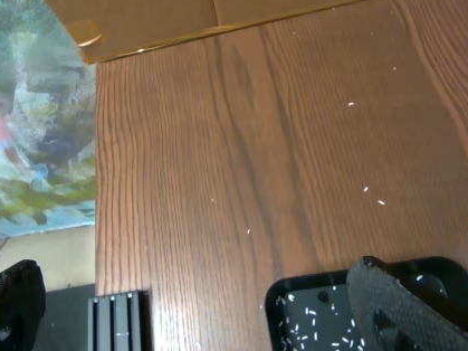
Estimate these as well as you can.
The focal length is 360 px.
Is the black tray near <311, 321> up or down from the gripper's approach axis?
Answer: Down
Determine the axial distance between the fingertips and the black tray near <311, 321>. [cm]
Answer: 18.2 centimetres
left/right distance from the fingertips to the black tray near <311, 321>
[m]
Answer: Right 0.120 metres
